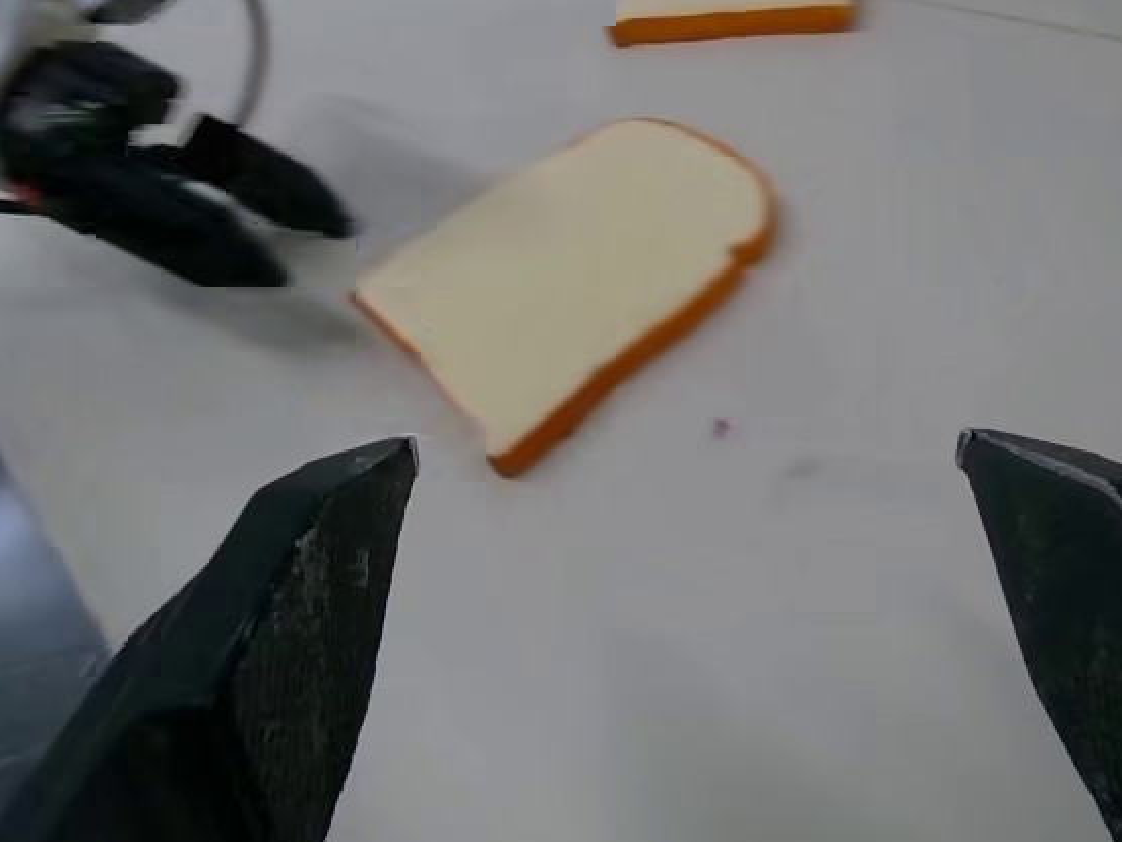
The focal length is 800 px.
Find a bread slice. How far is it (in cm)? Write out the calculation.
Position in the image: (549, 243)
Edges: (438, 378), (716, 143)
Size in the image = sqrt((716 - 438)^2 + (378 - 143)^2) = 364 px
True size ≈ 13.2 cm
Distance from the camera = focal length * true size / size in the image = 800 * 13.2 / 364 = 29.0 cm
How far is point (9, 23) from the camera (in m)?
0.25
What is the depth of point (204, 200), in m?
0.27
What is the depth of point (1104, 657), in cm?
7.2
